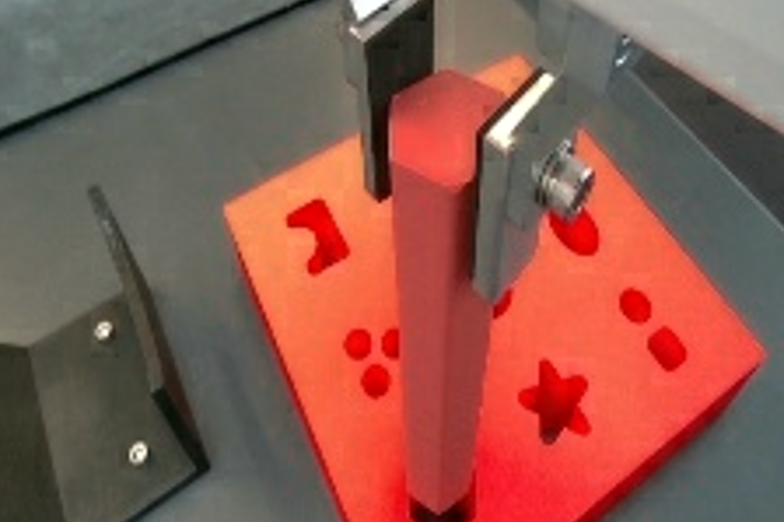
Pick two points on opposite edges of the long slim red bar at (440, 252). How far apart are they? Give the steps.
Real span ≈ 14.4 cm
Endpoints: (428, 509), (449, 72)
Span in pixels = √((449 - 428)² + (509 - 72)²) = 438 px
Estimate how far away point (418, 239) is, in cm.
14.2
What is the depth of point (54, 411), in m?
0.322
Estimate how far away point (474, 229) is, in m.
0.138
